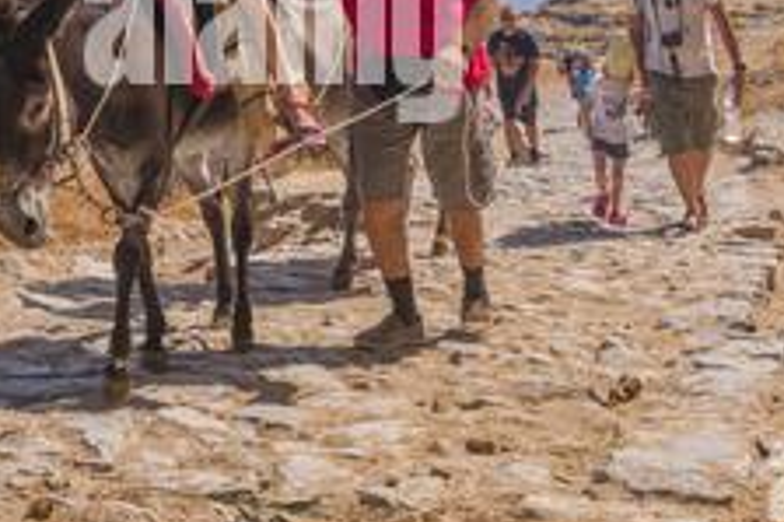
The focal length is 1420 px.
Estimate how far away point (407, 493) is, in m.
5.682
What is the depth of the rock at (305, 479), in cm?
591.4
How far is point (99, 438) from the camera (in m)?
6.578
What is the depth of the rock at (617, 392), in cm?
725.0
